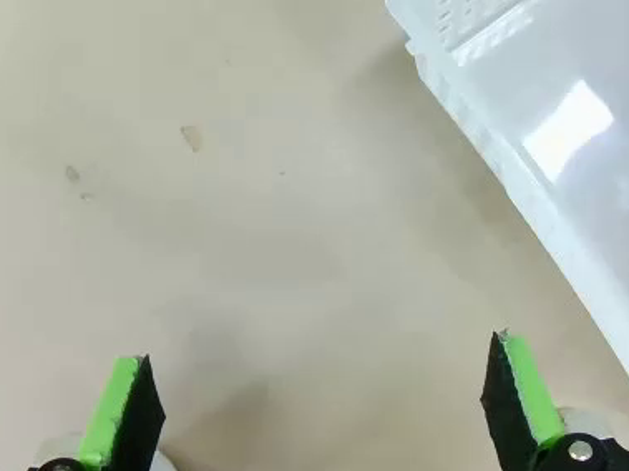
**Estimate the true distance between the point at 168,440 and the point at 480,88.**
20.3 cm

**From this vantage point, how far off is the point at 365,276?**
24.5 cm

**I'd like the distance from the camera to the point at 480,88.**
24.1 cm

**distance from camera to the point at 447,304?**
24.1 cm

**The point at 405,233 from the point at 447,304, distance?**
3.4 cm

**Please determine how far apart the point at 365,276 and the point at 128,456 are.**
14.5 cm

